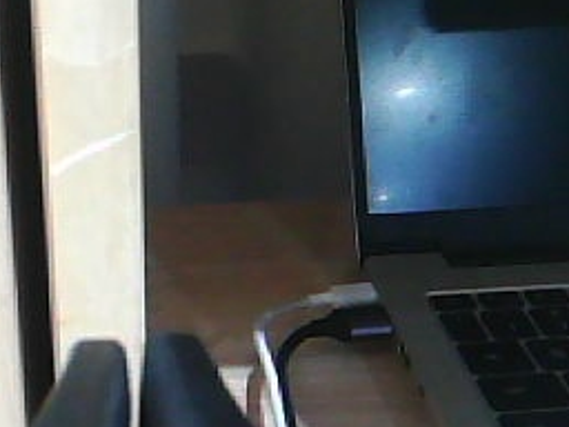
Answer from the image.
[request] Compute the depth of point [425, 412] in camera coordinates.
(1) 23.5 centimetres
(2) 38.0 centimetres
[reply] 2
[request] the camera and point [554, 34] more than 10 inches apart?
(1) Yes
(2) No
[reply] 1
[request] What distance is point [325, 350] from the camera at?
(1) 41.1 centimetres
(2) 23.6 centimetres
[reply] 1
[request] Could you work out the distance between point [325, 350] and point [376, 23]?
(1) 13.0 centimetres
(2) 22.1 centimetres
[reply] 1
